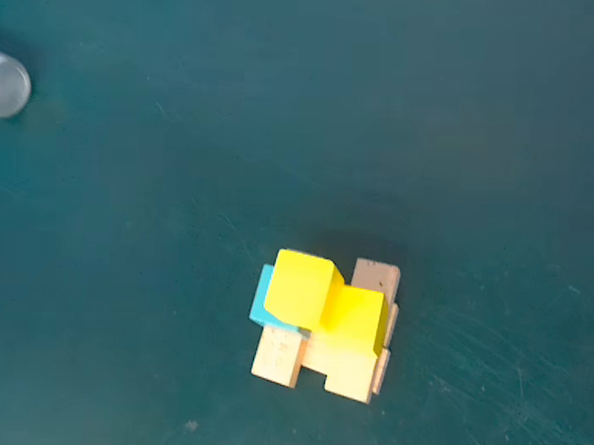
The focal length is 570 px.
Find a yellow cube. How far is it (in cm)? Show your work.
Location: (304, 286)
Edge pixels: (295, 325), (314, 256)
Span in pixels = √((314 - 295)² + (325 - 256)²) = 72 px
True span ≈ 3.3 cm
Depth = focal length · true span / span in pixels = 570 · 3.3 / 72 = 26.1 cm
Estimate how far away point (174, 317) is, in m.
0.401
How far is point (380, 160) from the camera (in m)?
0.383
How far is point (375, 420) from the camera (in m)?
0.340
